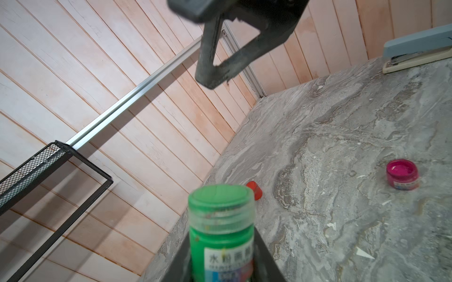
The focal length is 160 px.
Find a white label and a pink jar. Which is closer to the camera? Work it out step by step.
White label: pixel (229, 259), depth ≈ 6.1 cm
Pink jar: pixel (402, 174), depth ≈ 23.1 cm
Compare the depths: 6.1 < 23.1
Answer: white label
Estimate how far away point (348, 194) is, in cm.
27.8
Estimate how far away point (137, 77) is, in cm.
52.4
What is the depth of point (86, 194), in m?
0.439
